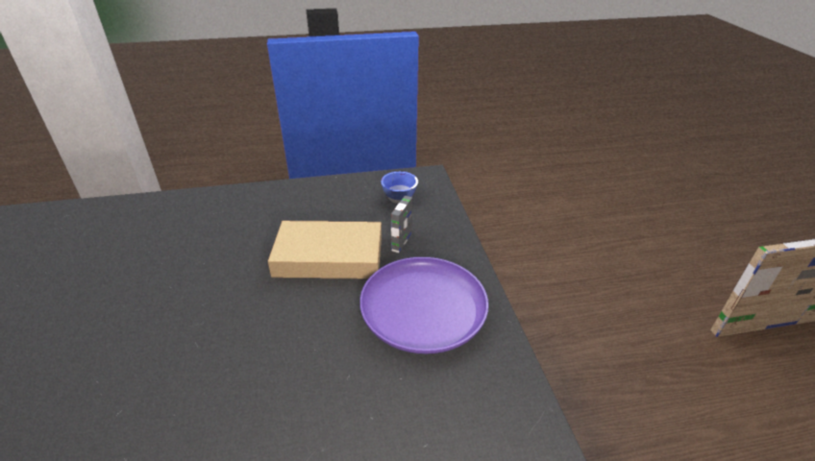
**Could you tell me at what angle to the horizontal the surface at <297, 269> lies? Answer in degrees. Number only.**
90

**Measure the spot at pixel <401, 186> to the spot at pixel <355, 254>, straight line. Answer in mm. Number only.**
336

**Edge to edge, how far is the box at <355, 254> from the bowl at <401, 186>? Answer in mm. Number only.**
129

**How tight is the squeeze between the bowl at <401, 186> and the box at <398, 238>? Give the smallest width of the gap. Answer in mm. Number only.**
101

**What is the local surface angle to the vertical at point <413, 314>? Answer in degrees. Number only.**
90

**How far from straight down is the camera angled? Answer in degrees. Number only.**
52

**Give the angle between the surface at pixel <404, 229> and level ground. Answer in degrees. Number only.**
90

